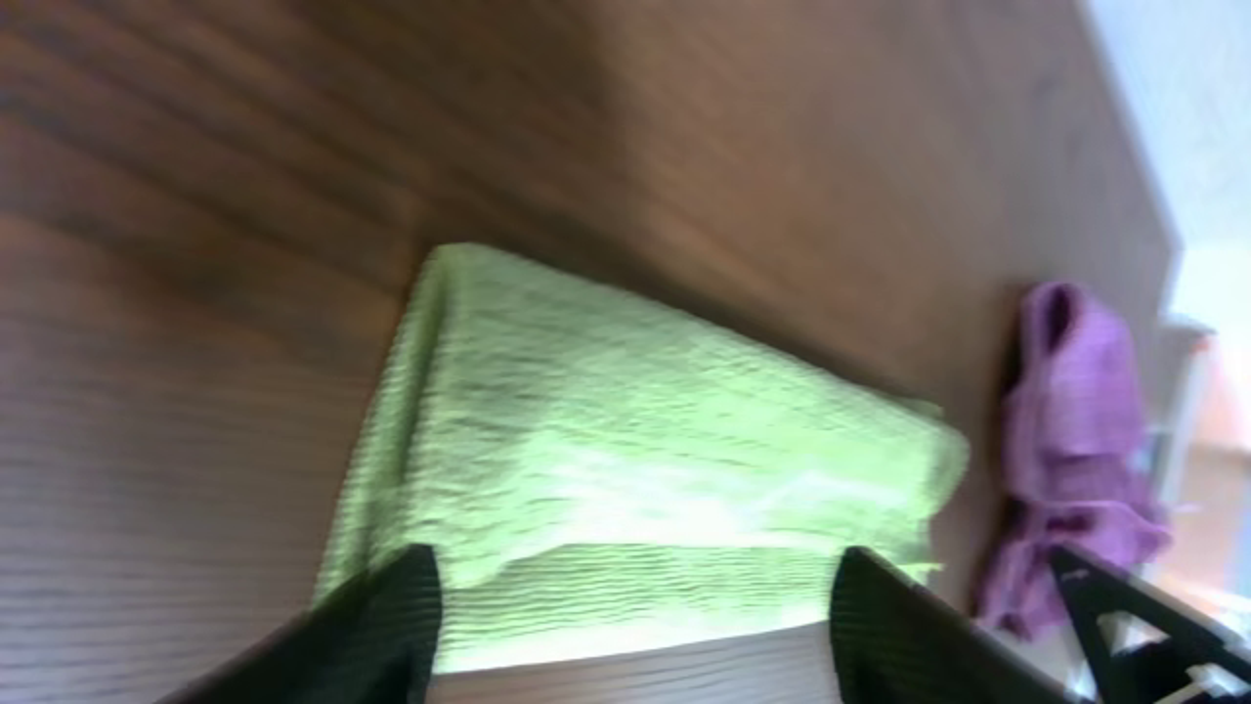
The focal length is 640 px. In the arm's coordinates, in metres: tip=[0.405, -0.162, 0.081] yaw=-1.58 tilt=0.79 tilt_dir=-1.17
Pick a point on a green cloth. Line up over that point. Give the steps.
Green cloth: pixel (640, 472)
Spot straight below the gripper: (409, 454)
Error right in the image ≈ 0.067 m
Error up in the image ≈ -0.018 m
Image right, in the arm's axes = (cos(yaw), sin(yaw)) = (cos(-1.58), sin(-1.58)) = (-0.009, -1.000)
Image up, in the arm's axes = (-sin(yaw), cos(yaw)) = (1.000, -0.009)
Move = error right × image right + error up × image up = 0.067 × (-0.009, -1.000) + (-0.018) × (1.000, -0.009) = (-0.019, -0.067) m
Target = tip + move = (0.405, -0.162) + (-0.019, -0.067) = (0.386, -0.229) m
Length of the move = √((-0.019)² + (-0.067)²) = 0.070 m
Lined up already (within 0.02 m)? 0.070 ≥ 0.02, so no
